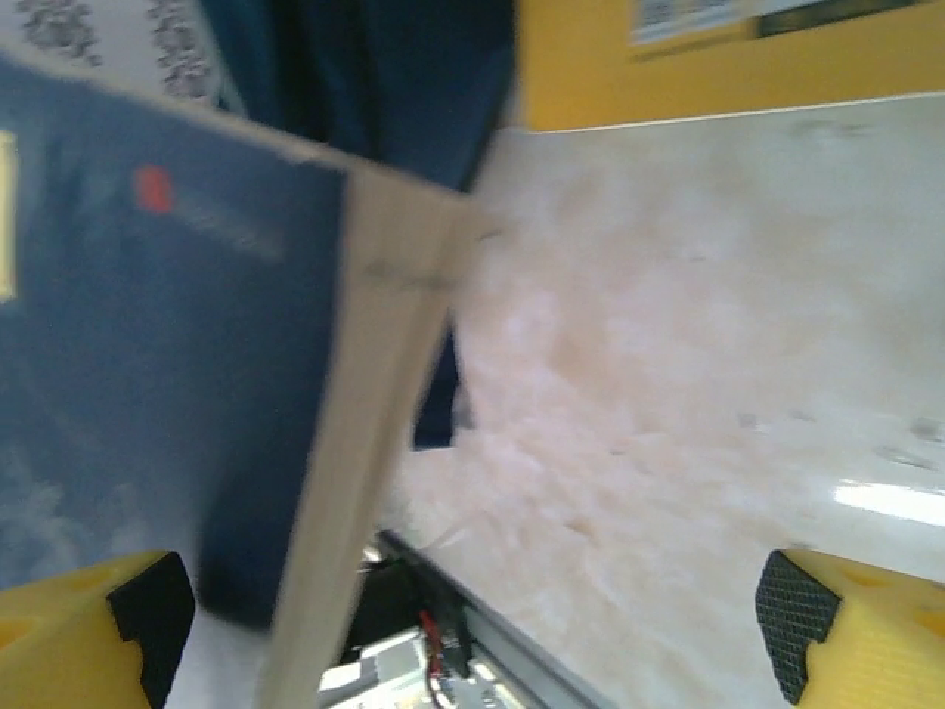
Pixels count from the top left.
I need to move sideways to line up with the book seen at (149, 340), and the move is 1.9 inches to the left.
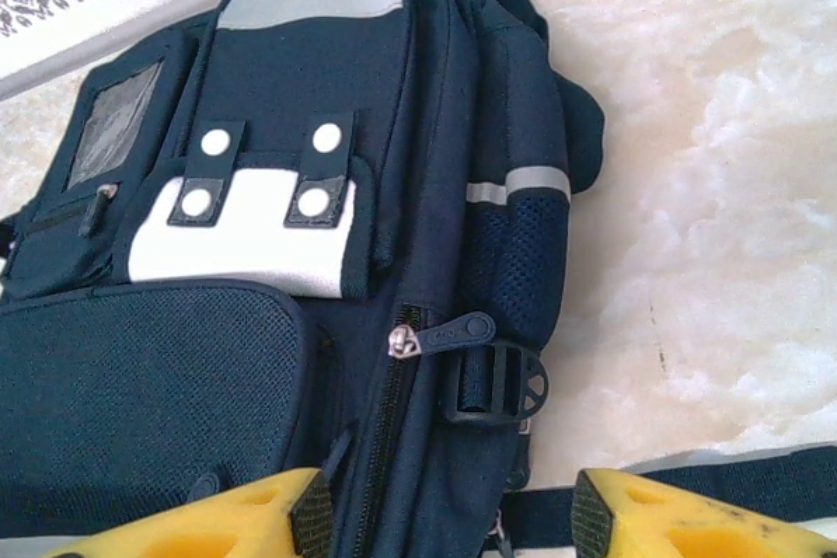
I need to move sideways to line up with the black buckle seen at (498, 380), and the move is 0.7 inches to the right.
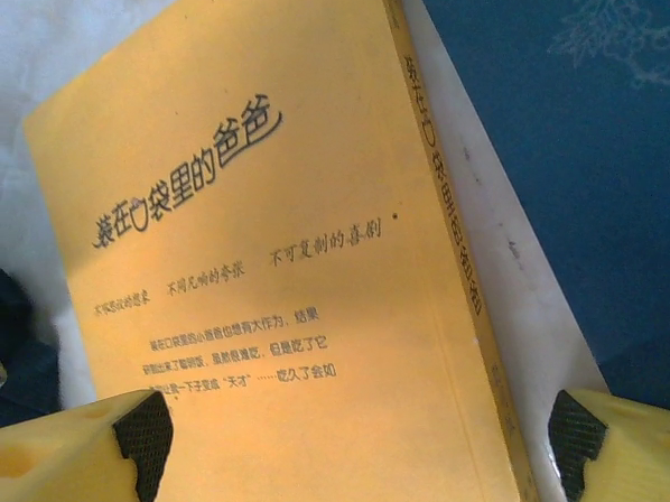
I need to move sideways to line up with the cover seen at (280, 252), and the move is 0.8 inches to the left.
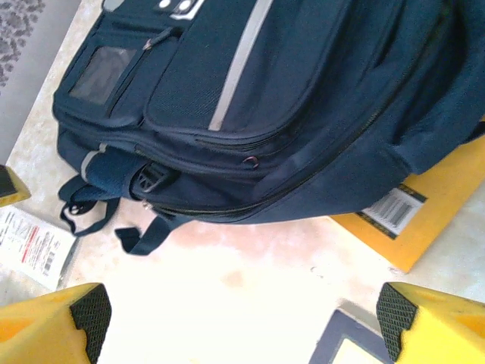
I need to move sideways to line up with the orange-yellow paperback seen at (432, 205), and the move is 5.3 inches to the right.
